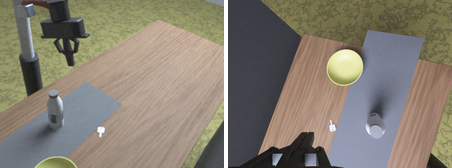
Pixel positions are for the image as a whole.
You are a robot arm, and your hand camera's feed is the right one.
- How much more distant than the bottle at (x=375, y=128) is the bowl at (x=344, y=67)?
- 20.8 centimeters.
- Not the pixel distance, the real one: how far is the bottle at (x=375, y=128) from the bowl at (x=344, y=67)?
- 27.6 centimeters.
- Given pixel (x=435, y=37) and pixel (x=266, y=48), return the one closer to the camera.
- Pixel (x=266, y=48).
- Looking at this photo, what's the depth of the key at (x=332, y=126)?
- 46.0 centimeters.
